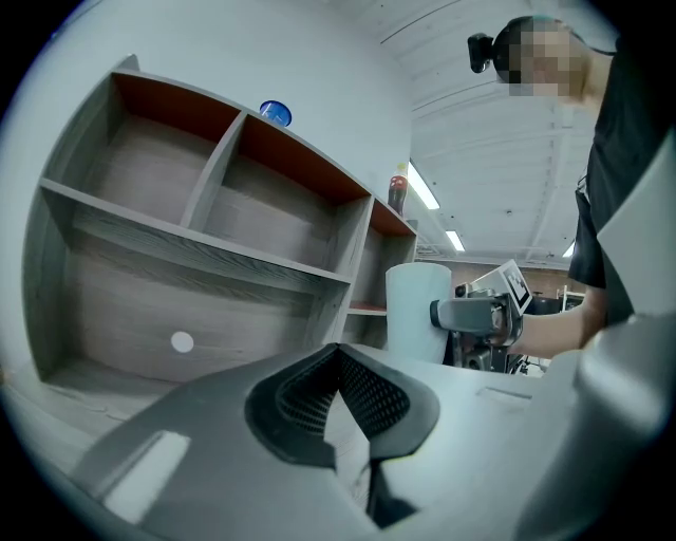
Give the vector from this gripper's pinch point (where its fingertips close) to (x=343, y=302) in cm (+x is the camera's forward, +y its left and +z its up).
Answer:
(22.8, -0.4, -2.1)

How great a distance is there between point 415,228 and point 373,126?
18.63 inches

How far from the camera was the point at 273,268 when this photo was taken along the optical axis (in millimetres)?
342

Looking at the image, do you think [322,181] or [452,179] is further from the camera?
[452,179]

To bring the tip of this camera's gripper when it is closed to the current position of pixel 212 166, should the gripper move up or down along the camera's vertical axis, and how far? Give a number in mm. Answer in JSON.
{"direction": "up", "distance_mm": 191}

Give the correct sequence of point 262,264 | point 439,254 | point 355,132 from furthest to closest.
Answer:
point 439,254 > point 355,132 > point 262,264

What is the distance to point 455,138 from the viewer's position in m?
1.28

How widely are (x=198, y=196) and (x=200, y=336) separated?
0.28 meters

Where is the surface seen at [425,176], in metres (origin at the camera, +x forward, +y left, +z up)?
(2.122, -1.361, 1.436)

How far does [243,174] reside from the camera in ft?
0.96

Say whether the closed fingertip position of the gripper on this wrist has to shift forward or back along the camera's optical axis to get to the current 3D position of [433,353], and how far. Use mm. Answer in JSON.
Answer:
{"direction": "forward", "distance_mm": 27}

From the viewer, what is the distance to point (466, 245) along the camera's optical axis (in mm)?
3847

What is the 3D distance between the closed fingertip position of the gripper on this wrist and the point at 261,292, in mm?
295

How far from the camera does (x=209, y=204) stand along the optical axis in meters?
0.24

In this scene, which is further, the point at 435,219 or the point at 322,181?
the point at 435,219

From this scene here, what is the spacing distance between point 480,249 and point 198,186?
5.58 metres

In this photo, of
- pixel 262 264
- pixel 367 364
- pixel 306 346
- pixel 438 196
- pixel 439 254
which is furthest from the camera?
pixel 439 254

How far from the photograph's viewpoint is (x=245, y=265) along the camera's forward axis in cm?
30.7

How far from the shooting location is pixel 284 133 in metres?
0.22

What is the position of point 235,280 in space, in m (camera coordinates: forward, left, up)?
(0.303, 0.218, -0.026)

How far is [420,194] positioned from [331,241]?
2.15 m

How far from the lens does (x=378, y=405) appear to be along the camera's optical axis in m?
0.07

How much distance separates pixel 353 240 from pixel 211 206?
315mm

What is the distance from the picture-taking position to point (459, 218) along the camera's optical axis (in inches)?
110.40

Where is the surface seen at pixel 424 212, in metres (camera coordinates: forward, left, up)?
(3.072, -1.832, 1.187)

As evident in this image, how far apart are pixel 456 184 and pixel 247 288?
9.720 ft

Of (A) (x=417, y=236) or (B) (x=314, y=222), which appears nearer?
(B) (x=314, y=222)
